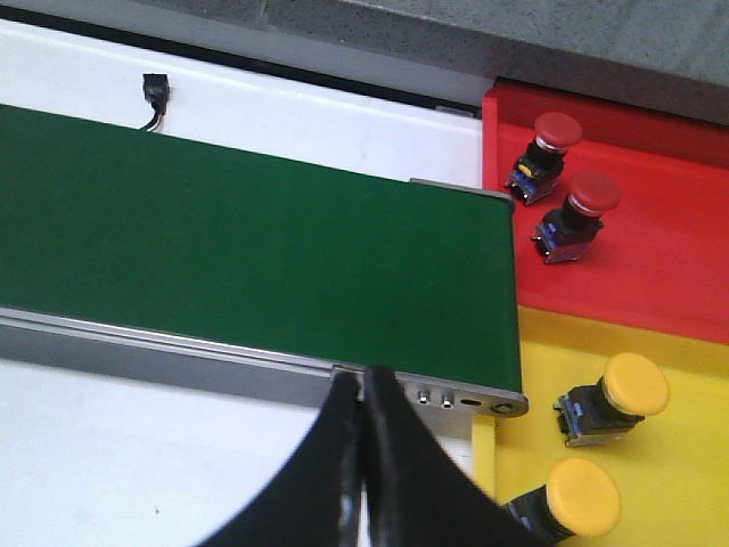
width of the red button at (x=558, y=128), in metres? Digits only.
0.04

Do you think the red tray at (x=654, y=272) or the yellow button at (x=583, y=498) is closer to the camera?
yellow button

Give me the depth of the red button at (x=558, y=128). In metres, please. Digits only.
0.44

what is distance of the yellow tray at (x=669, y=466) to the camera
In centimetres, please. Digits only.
37

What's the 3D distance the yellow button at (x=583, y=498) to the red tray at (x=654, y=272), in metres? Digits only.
0.26

